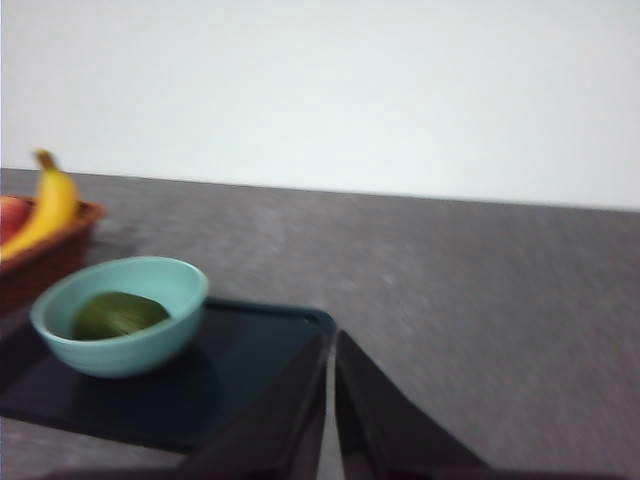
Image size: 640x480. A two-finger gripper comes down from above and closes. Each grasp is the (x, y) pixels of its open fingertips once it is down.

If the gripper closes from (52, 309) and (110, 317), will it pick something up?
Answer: Yes

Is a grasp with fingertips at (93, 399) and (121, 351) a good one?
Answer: Yes

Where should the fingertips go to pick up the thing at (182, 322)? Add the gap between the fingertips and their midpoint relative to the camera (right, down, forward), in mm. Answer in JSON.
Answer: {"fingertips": [[33, 337], [89, 327]], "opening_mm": 40, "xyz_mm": [-209, 74, 356]}

